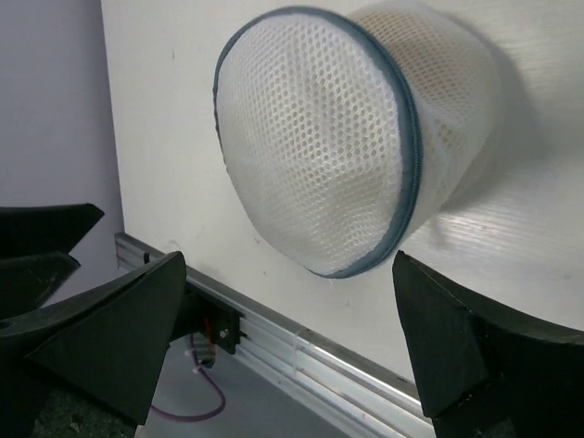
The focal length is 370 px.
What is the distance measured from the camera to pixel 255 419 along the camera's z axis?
0.528 m

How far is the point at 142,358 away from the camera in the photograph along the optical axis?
0.368 feet

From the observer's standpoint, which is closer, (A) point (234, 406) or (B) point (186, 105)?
(B) point (186, 105)

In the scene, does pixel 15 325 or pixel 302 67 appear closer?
pixel 15 325

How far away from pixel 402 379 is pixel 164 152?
0.450 m

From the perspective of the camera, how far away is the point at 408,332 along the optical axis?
0.129m

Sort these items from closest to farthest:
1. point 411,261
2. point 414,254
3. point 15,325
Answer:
point 15,325
point 411,261
point 414,254

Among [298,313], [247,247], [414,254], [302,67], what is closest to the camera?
[302,67]

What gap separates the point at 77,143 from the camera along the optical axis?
66.4 cm

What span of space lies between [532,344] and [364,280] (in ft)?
0.960

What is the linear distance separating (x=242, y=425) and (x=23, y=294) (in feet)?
1.515

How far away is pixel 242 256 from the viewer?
18.66 inches

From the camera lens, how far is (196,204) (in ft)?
1.723

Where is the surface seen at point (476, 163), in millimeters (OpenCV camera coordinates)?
(134, -40, 260)

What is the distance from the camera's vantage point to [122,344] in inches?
3.94

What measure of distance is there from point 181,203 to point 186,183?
0.121 feet

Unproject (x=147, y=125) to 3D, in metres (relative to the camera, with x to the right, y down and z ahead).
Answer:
(-0.228, -0.148, 0.579)

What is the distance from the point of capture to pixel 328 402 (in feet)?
1.360

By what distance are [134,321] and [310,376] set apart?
362 millimetres

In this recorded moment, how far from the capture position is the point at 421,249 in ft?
0.993

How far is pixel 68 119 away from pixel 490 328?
29.46 inches

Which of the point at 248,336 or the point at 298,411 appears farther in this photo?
the point at 248,336

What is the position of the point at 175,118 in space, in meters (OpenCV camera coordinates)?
(-0.166, -0.144, 0.522)
